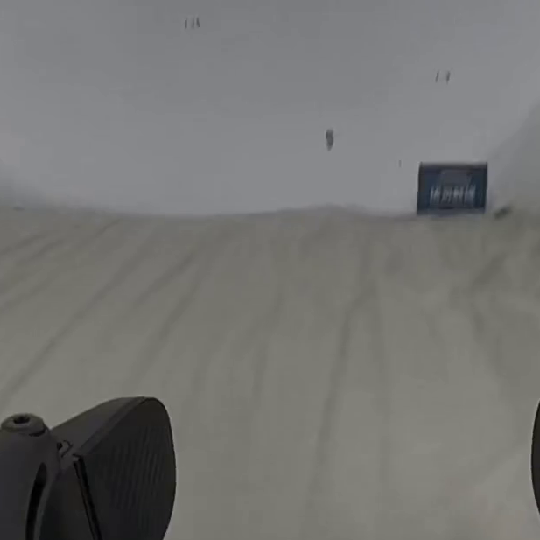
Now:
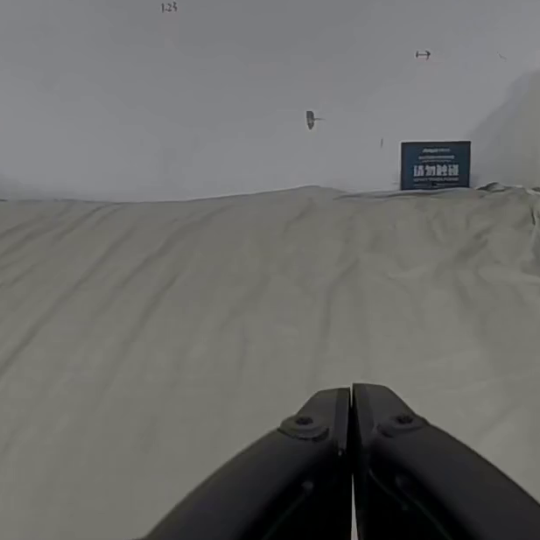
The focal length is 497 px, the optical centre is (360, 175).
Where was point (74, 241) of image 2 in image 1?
[93, 253]
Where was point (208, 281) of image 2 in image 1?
[226, 299]
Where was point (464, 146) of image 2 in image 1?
[481, 169]
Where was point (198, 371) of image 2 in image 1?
[216, 390]
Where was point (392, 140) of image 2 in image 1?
[410, 161]
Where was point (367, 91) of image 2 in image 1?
[386, 112]
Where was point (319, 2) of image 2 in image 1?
[340, 22]
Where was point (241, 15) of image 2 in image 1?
[263, 33]
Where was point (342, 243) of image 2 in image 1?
[359, 265]
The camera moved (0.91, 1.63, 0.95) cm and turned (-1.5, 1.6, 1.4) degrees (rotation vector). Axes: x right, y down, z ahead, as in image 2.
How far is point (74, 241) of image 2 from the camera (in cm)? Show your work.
Same point in image 1: (93, 253)
Lens distortion: too large to triangulate
Depth by eye ~ 86.9 cm
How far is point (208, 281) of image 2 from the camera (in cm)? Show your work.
Same point in image 1: (226, 299)
Lens distortion: too large to triangulate
Depth by eye ~ 73.7 cm
